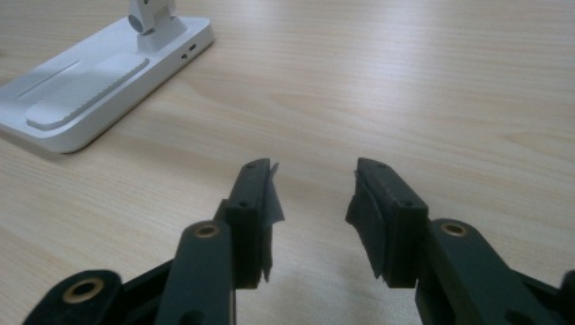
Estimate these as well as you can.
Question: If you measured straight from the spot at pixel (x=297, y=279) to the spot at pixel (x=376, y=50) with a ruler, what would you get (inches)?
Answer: 7.5 in

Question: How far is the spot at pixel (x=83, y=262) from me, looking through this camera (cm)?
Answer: Looks like 14.1 cm.

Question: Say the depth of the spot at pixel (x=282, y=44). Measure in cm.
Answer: I'd estimate 25.9 cm.

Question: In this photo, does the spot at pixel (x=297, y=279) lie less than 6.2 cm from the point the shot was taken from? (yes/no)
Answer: no

